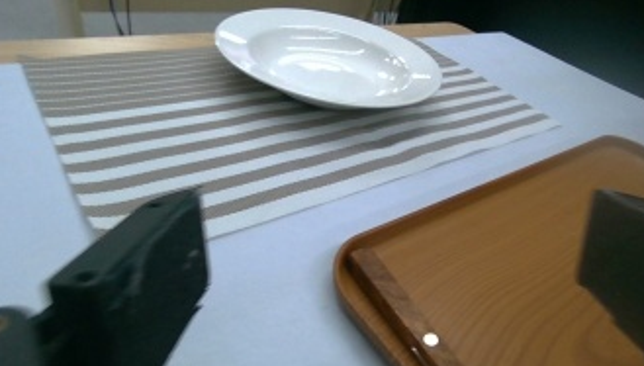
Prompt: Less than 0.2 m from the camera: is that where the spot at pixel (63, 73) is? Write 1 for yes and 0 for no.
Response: 0

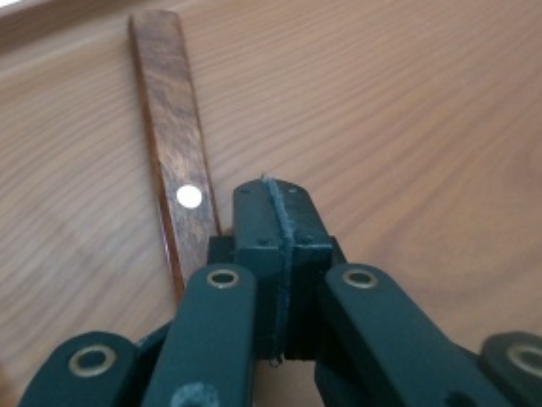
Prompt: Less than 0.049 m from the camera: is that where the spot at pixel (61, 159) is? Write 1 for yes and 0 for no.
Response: 0

